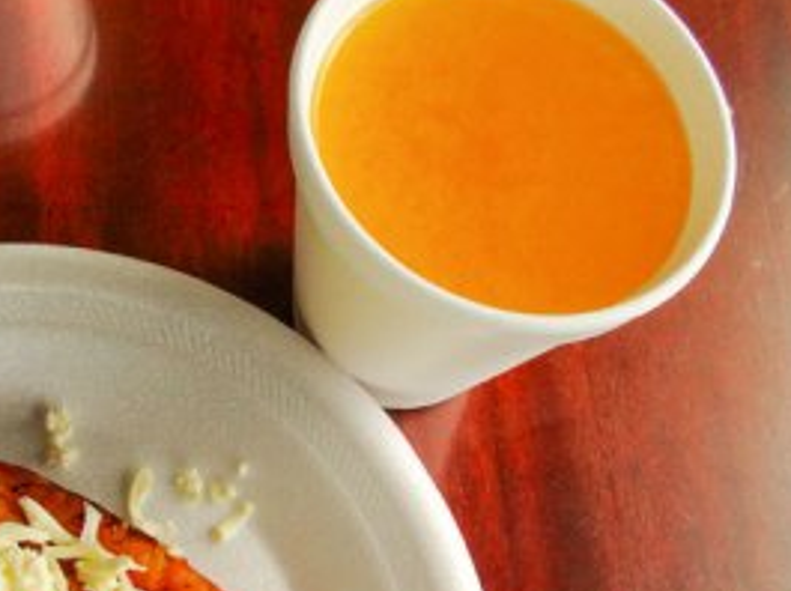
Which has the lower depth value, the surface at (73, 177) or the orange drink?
orange drink
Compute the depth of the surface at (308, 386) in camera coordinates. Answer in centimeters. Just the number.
43.5
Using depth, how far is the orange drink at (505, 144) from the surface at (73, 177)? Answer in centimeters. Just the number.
11.5
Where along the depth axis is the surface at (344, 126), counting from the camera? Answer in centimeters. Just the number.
40.5
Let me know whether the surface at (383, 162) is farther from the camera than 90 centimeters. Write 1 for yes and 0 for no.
0
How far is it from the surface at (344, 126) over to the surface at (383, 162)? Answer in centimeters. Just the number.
1.1
